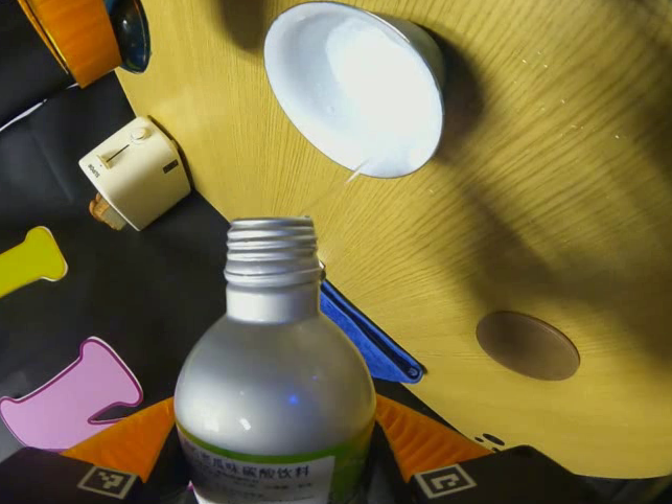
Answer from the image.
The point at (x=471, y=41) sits 7.7 centimetres from the camera.
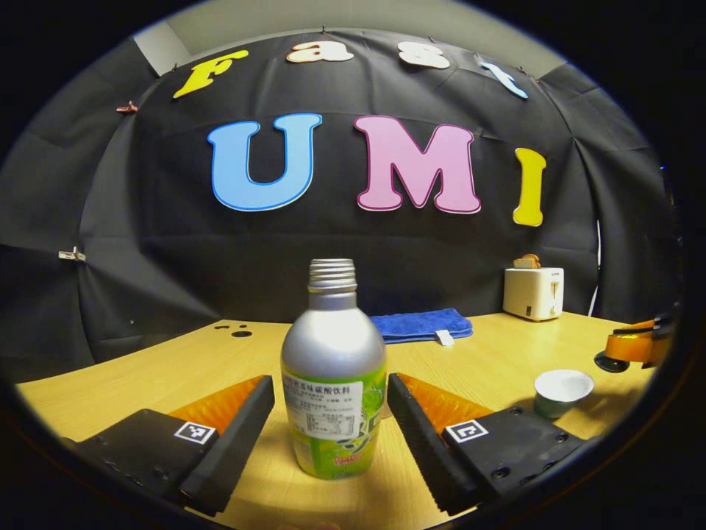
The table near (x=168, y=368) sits 26.6 centimetres from the camera.
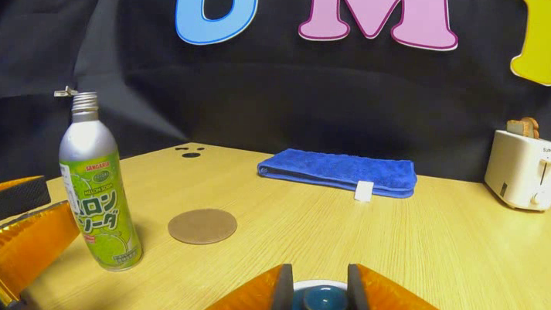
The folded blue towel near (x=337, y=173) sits 55.3 centimetres from the camera.
